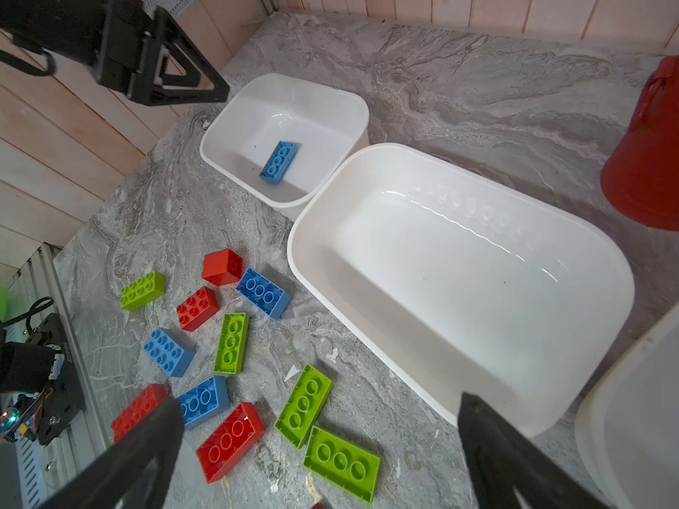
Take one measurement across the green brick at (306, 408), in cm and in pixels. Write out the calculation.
Real span ≈ 3.4 cm
Opposite edges: (288, 399), (318, 414)
Span in the image = √((318 − 288)² + (414 − 399)²) = 34 px
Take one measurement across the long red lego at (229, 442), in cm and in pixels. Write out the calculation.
Real span ≈ 3.9 cm
Opposite edges: (215, 430), (243, 455)
Span in the image = √((243 − 215)² + (455 − 430)²) = 38 px
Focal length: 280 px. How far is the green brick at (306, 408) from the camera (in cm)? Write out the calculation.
Distance = focal length × real span ÷ span in the image = 280 × 3.4 ÷ 34 = 28.0 cm
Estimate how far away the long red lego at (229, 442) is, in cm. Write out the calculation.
Distance = focal length × real span ÷ span in the image = 280 × 3.9 ÷ 38 = 28.7 cm
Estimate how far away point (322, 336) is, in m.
0.31
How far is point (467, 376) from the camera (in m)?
0.24
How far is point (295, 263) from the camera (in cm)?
28.2
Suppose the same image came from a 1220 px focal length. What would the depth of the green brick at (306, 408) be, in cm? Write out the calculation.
Distance = focal length × real span ÷ span in the image = 1220 × 3.4 ÷ 34 = 122.0 cm
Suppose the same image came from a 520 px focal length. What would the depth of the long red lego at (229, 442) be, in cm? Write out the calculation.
Distance = focal length × real span ÷ span in the image = 520 × 3.9 ÷ 38 = 53.4 cm
